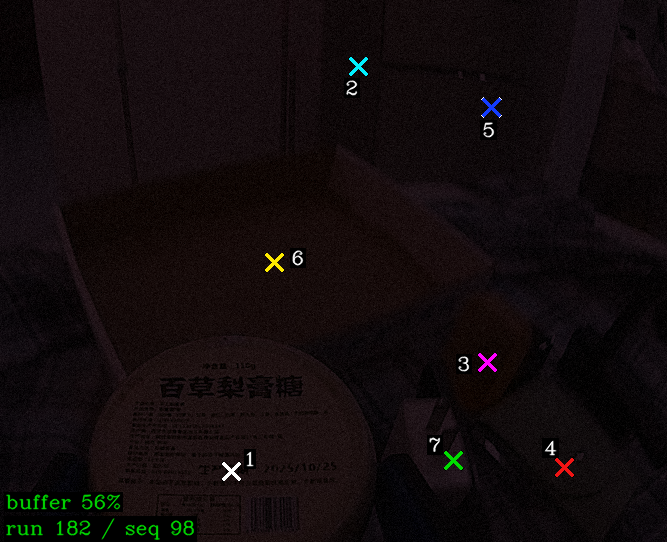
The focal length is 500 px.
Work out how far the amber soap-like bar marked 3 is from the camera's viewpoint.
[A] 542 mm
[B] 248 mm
B

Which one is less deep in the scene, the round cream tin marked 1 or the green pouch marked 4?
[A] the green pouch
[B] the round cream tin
B

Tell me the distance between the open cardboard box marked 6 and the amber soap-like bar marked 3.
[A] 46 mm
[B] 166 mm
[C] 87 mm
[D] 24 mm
B

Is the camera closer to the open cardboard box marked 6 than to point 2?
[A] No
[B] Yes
B

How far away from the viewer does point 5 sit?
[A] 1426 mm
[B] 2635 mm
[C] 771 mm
A

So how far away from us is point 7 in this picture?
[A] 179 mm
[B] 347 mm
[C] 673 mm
A

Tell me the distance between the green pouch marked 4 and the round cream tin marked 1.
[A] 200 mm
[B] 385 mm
A

